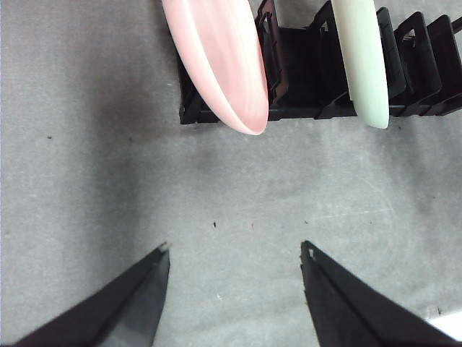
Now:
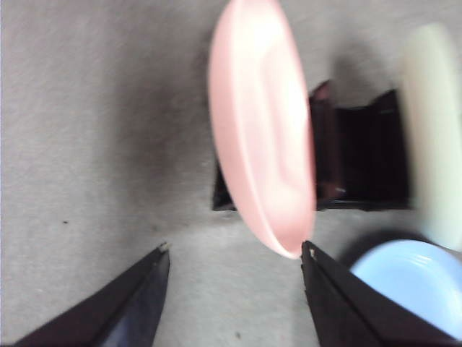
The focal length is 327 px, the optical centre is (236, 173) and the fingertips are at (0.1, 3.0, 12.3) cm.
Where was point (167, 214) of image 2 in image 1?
[140, 128]
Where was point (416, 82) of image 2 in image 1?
out of view
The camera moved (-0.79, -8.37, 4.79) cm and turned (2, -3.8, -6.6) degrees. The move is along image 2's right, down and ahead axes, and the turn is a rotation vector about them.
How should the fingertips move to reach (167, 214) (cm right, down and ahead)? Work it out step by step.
Match in image 1: (140, 128)
Lens distortion: small
Corrected for the turn = (140, 128) rotated by (-2, 3.8, 6.6) degrees = (168, 131)
Parallax in y = 131 − 214 = -83 px
Pixels from centre = 131 − 173 = -42 px
Depth = (focal length × move down − pixels from centre × move ahead) / parallax = (327 × (-8.37) − (-42) × 4.79) / (-83) = (-2736.99 − (-201.18)) / (-83) = -2535.81 / (-83) = 30.6 cm
Right of the camera = (x − centre x) × depth / focal length = (167 − 236) × 30.6 / 327 = -6.5 cm
Down from the camera = (y − centre y) × depth / focal length = (214 − 173) × 30.6 / 327 = 3.8 cm
Offset = (right, down, depth) − fingertips = (-6.5, 3.8, 30.6) − (0.1, 3.0, 12.3) = (-6.6, 0.8, 18.3) cm
If I closed now, would that point be between the fingertips? no
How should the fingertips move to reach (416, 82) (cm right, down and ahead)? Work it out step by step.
Match in image 1: out of view, so can't triangulate
Estimated depth ≈ 25.3 cm
Right of the camera = (x − centre x) × depth / focal length = (416 − 236) × 25.3 / 327 = 13.9 cm
Down from the camera = (y − centre y) × depth / focal length = (82 − 173) × 25.3 / 327 = -7.0 cm
Offset = (right, down, depth) − fingertips = (13.9, -7.0, 25.3) − (0.1, 3.0, 12.3) = (13.8, -10.0, 13.0) cm
If I closed now, would that point be between the fingertips? no
